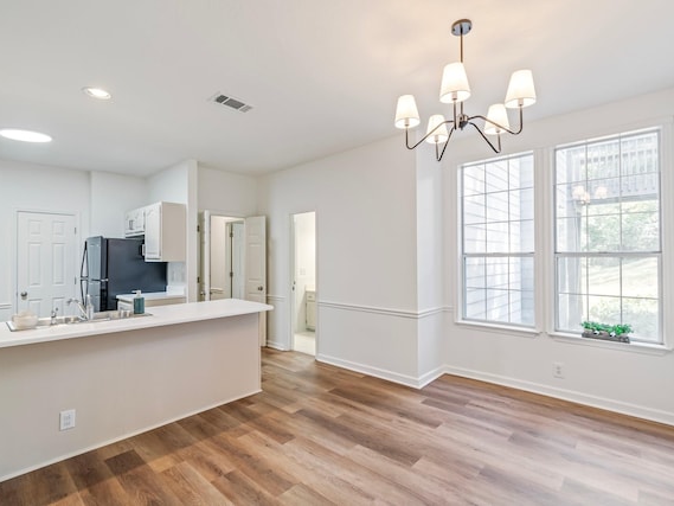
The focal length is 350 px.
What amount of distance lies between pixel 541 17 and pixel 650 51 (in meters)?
0.99

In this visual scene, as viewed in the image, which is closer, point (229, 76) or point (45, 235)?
point (229, 76)

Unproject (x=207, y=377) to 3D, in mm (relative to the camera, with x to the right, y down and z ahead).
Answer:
(-1176, 1140, 3300)

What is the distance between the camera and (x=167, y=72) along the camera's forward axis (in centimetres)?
261

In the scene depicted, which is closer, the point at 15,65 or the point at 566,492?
the point at 566,492

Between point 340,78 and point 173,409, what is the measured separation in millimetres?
3016

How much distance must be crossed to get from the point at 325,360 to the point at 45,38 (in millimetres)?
3983

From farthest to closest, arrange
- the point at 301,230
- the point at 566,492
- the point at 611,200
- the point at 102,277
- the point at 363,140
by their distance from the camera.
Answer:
the point at 301,230 > the point at 102,277 > the point at 363,140 > the point at 611,200 > the point at 566,492

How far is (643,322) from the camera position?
296 centimetres

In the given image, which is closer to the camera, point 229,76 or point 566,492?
point 566,492

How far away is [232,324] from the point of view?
350 cm

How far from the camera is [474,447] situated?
253 centimetres

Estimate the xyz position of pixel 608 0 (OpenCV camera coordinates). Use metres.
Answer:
(1.46, -1.35, 1.83)

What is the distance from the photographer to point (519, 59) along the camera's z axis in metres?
2.38

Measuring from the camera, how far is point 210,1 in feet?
6.19

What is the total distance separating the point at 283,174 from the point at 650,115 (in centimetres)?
427

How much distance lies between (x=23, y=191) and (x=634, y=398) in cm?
746

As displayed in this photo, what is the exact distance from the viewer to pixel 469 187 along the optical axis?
13.3ft

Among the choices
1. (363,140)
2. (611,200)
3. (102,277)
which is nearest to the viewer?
(611,200)

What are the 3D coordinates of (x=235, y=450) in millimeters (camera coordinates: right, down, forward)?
(-722, 1414, 2563)

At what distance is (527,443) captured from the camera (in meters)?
2.55

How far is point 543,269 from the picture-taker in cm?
344

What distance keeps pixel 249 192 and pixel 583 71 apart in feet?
15.1
